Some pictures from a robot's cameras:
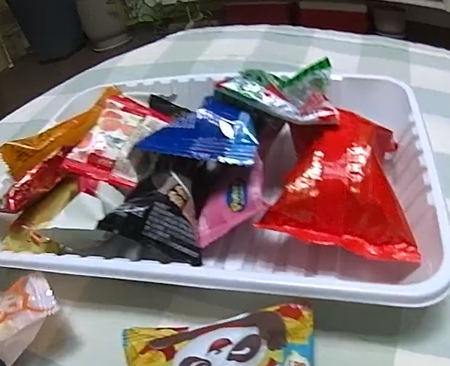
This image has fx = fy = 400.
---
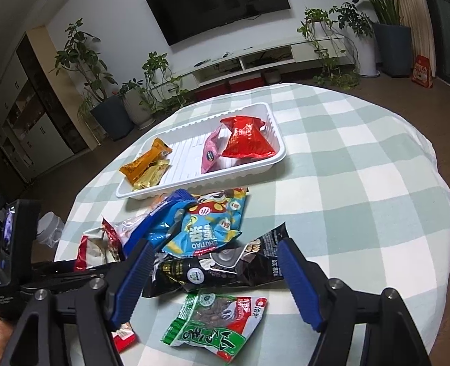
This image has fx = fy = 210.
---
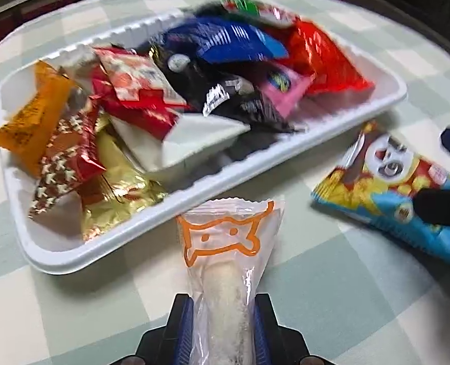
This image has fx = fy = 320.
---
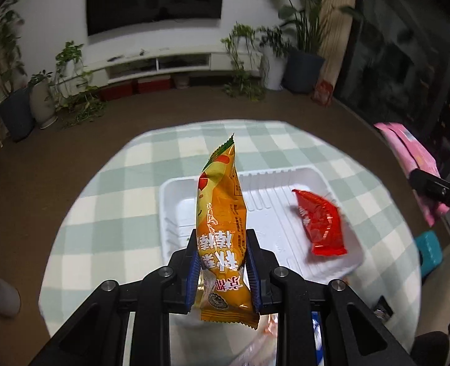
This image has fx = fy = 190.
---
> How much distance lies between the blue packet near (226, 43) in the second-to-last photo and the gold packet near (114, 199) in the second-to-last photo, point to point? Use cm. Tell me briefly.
approx 12.0 cm
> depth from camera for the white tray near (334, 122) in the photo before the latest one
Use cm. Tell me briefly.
18.4 cm.
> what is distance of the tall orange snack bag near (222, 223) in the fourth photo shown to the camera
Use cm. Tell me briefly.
The depth is 10.3 cm.
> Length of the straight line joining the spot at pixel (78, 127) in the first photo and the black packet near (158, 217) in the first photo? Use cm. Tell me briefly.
The distance is about 12.3 cm.
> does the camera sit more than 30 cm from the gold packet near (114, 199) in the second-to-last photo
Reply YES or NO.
NO.
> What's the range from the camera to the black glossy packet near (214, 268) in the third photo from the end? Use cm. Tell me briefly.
Looks like 16.1 cm.
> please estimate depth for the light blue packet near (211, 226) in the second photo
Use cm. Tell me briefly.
Its depth is about 20.1 cm.
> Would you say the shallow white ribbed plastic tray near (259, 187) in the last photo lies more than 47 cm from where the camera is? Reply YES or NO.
NO.
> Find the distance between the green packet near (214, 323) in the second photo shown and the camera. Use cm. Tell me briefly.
About 13.6 cm from the camera.
